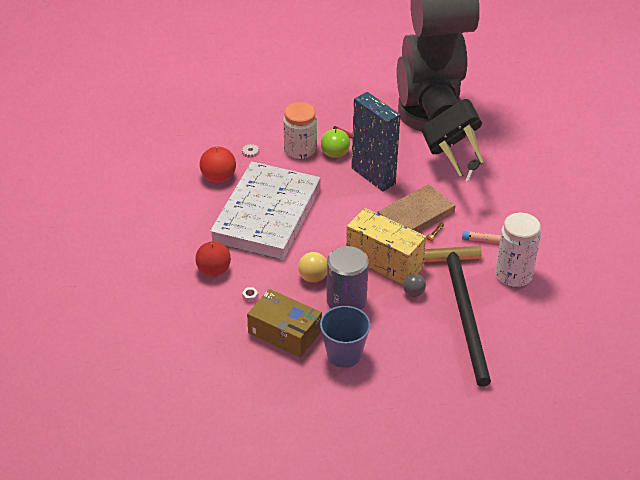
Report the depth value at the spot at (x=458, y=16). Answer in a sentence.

The camera's distance to the spot at (x=458, y=16) comes out to 2.30 meters.

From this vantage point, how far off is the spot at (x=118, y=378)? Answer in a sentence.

From where the picture was taken, the spot at (x=118, y=378) is about 2.03 meters away.

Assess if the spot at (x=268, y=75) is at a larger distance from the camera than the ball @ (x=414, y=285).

Yes

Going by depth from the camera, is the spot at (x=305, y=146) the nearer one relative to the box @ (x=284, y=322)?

No

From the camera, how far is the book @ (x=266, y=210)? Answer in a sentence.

The camera's distance to the book @ (x=266, y=210) comes out to 2.29 meters.

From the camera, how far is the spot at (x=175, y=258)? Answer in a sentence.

The range from the camera to the spot at (x=175, y=258) is 2.24 meters.

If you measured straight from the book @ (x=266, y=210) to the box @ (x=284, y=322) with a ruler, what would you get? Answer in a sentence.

Between the book @ (x=266, y=210) and the box @ (x=284, y=322), the distance is 0.32 meters.

